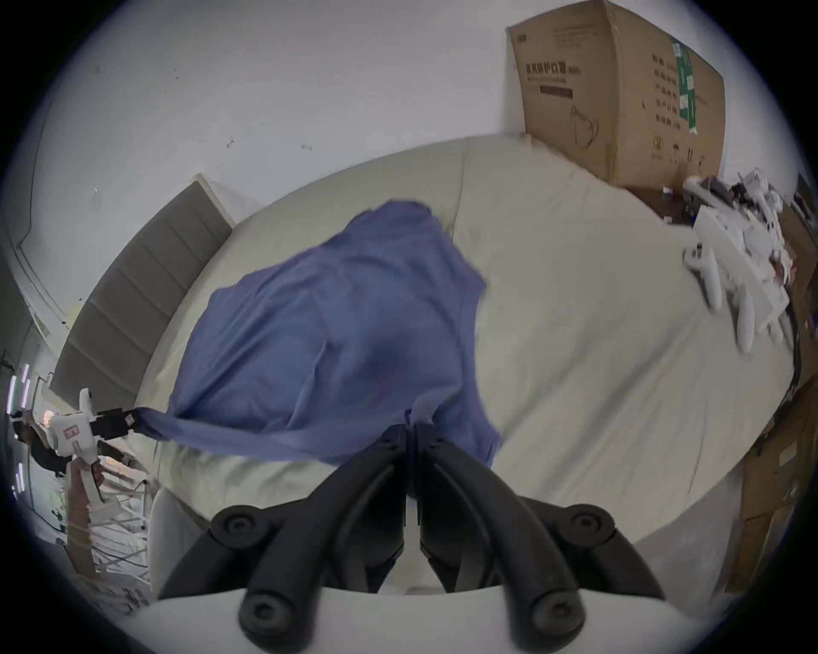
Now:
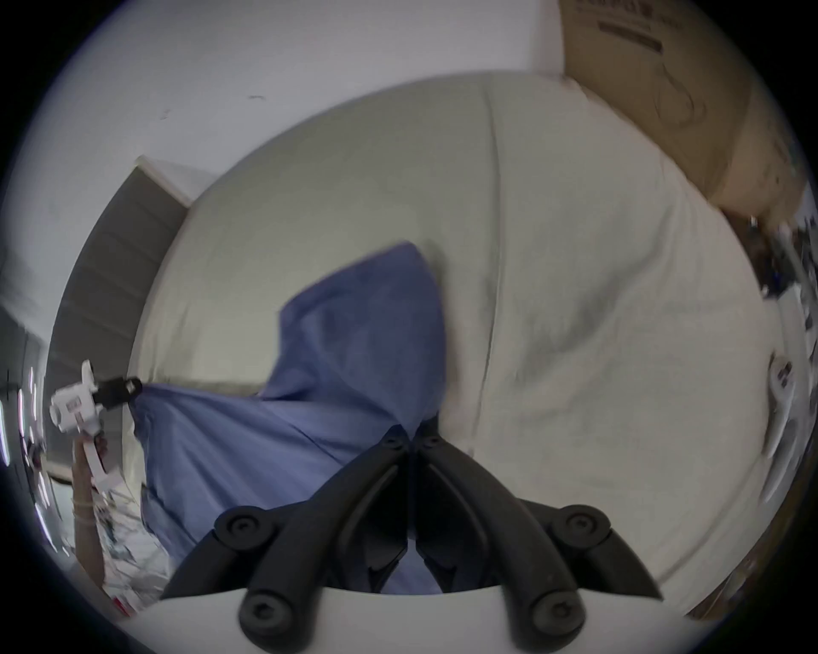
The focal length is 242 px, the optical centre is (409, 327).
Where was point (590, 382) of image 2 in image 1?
[505, 252]
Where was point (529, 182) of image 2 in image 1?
[476, 193]
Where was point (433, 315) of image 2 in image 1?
[426, 233]
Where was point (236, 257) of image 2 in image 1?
[301, 240]
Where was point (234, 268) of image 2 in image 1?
[300, 245]
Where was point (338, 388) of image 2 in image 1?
[379, 266]
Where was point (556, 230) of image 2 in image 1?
[487, 208]
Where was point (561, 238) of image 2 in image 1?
[489, 210]
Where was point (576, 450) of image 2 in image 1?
[504, 276]
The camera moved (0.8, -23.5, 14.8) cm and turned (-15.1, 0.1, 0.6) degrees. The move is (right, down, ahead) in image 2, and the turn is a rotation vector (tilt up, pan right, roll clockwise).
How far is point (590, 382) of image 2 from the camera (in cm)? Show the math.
In image 1: (505, 252)
Lens distortion: too large to triangulate
Depth ~ 14.2 cm
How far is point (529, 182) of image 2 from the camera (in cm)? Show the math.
In image 1: (476, 193)
Lens distortion: too large to triangulate
Depth ~ 21.1 cm
